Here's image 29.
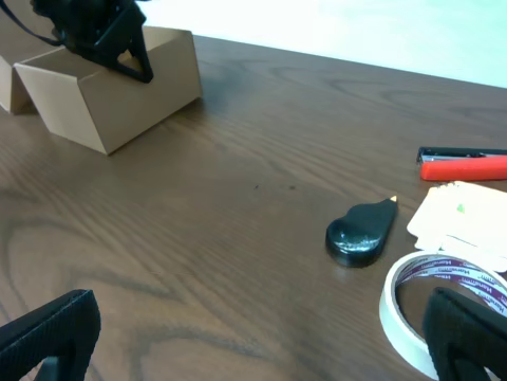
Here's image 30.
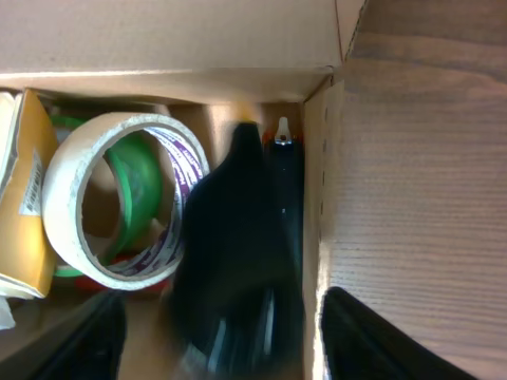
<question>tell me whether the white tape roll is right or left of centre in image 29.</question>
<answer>right</answer>
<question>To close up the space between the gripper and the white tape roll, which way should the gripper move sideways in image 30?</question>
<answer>left</answer>
